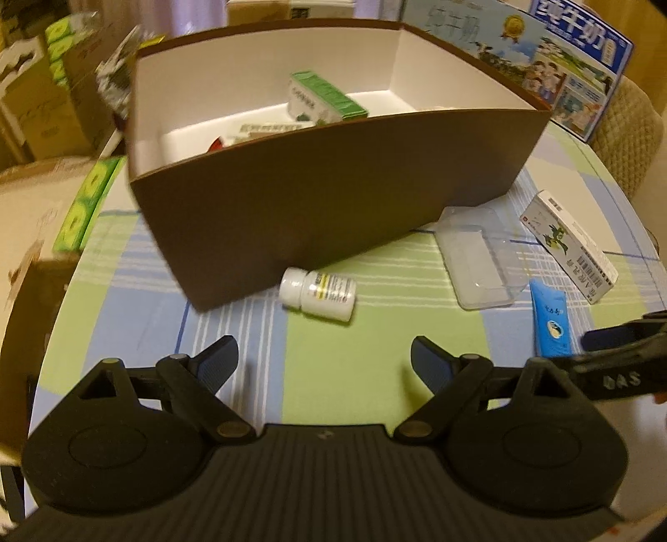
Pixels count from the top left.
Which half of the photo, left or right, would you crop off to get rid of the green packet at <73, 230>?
left
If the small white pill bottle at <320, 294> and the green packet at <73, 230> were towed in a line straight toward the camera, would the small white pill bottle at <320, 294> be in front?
yes
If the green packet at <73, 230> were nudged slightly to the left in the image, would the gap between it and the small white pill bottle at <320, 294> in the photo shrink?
no
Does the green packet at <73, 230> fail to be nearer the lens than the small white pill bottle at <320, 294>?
yes
